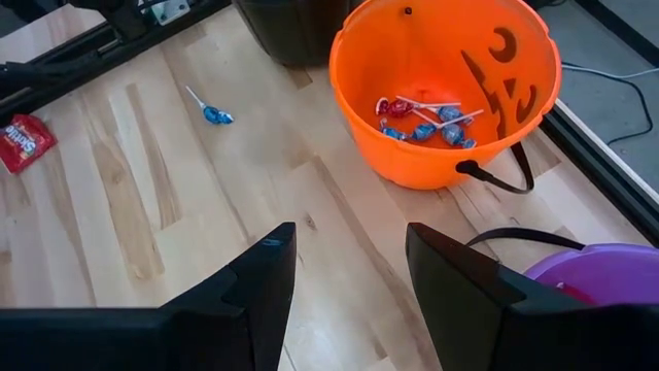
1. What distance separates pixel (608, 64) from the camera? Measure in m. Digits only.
1.287
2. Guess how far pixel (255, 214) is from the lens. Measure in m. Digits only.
0.389
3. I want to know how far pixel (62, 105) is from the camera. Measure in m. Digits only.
0.492
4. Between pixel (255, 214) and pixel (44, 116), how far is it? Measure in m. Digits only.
0.373
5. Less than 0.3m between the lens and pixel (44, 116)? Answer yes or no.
no
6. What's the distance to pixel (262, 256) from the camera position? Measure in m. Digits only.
0.079
